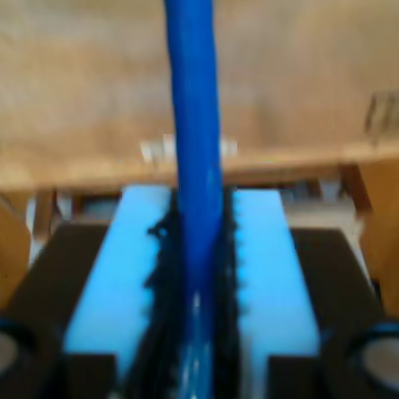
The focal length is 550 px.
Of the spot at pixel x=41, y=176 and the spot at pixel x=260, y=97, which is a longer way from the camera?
The spot at pixel x=41, y=176

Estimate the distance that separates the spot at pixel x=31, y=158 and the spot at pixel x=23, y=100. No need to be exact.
Around 61 mm

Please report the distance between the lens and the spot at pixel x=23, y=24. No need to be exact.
Around 331 mm

